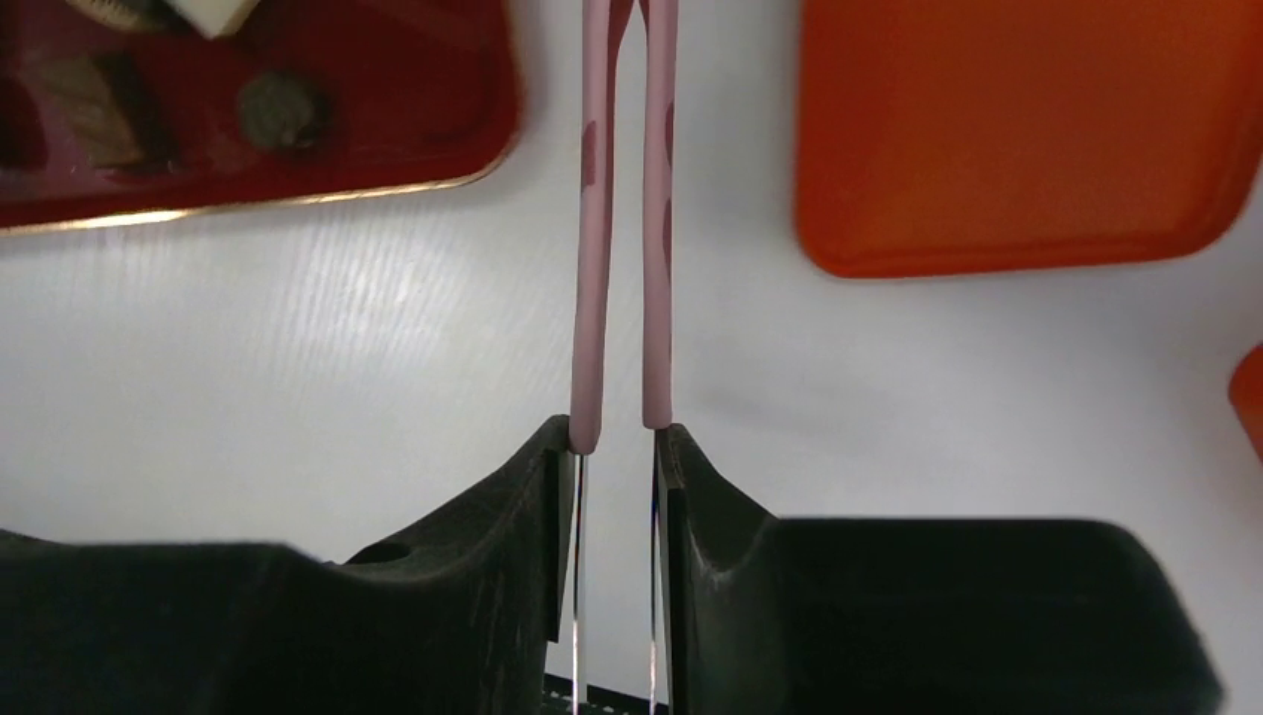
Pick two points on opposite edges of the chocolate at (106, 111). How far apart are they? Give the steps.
True size ≈ 2.6 cm
Edges: (73, 131), (146, 88)
Size in pixels = √((146 - 73)² + (131 - 88)²) = 85 px
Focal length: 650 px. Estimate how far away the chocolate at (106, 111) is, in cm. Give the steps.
Distance = focal length × true size / size in pixels = 650 × 2.6 / 85 = 19.9 cm
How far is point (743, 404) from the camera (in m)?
0.29
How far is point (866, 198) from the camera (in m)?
0.26
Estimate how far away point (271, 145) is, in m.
0.22
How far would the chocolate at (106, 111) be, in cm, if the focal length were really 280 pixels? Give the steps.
Distance = focal length × true size / size in pixels = 280 × 2.6 / 85 = 8.6 cm
